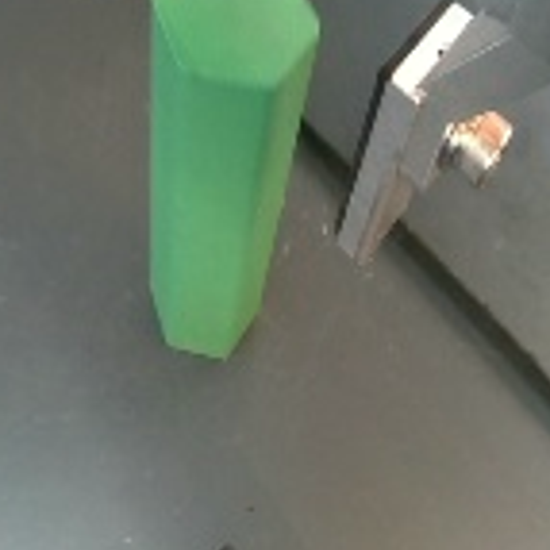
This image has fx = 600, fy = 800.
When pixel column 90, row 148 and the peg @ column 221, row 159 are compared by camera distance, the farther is pixel column 90, row 148.
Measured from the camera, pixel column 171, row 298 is 19.1 centimetres away.
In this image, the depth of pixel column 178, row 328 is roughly 20.2 centimetres.
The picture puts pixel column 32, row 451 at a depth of 18.8 centimetres.
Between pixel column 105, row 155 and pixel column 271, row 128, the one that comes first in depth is pixel column 271, row 128.
